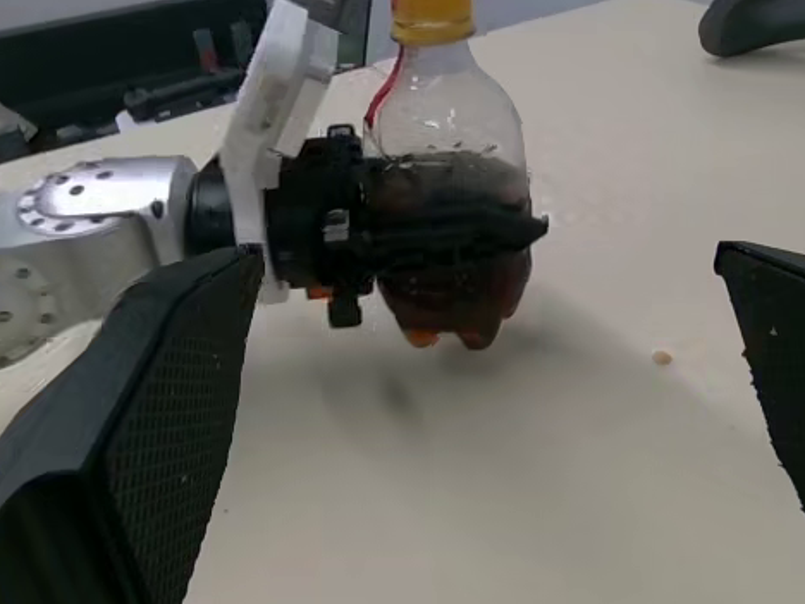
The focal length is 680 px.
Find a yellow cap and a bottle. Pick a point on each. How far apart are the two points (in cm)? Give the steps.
Yellow cap: at (434, 11), depth: about 25.5 cm
Bottle: at (441, 117), depth: about 27.0 cm
Offset across the image: about 3.9 cm
Depth offset = 27.0 - 25.5 = 1.5 cm
Straight-line distance = sqrt(offset across the image^2 + depth offset^2) = sqrt(3.9^2 + 1.5^2) = 4.2 cm
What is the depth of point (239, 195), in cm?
25.3
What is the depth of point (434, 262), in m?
0.273
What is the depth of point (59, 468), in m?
0.054
